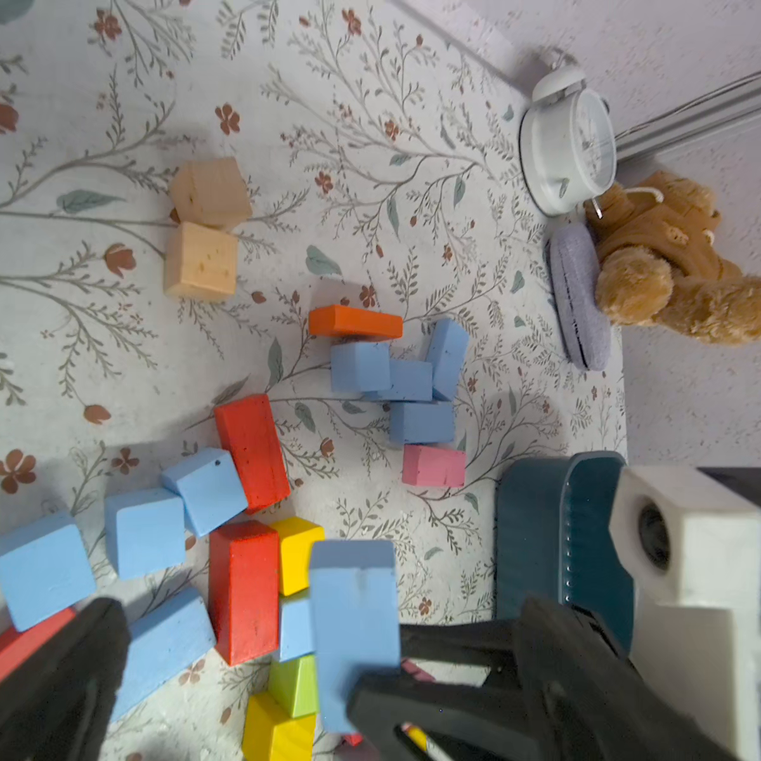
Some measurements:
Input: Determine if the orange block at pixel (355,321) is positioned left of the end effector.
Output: No.
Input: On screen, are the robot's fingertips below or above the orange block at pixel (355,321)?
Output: The robot's fingertips appear below the orange block at pixel (355,321) in the photo.
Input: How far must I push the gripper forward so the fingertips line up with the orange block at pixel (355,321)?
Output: Around 8.1 inches forward.
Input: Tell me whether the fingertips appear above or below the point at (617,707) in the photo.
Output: The fingertips appear above the point at (617,707) in the photo.
